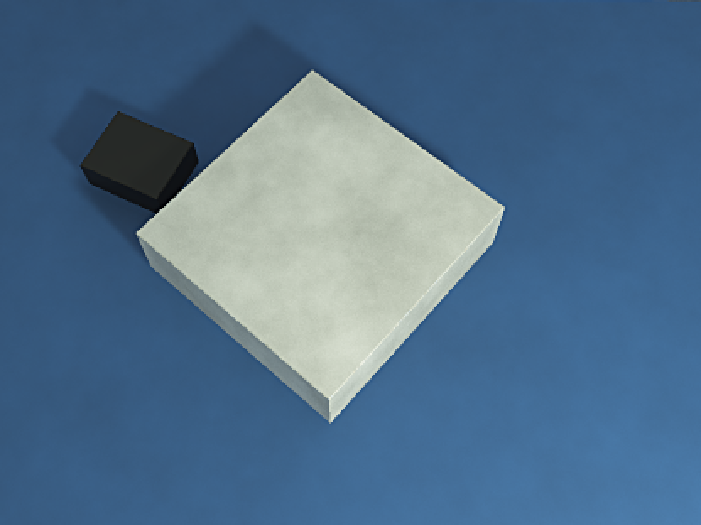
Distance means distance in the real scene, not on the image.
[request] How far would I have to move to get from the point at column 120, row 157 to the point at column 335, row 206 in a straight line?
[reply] 18.2 centimeters
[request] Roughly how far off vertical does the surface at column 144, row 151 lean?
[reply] 90°
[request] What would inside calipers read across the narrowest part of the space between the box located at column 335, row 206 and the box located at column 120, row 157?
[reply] 2.4 centimeters
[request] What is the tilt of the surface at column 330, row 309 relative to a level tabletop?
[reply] 0°
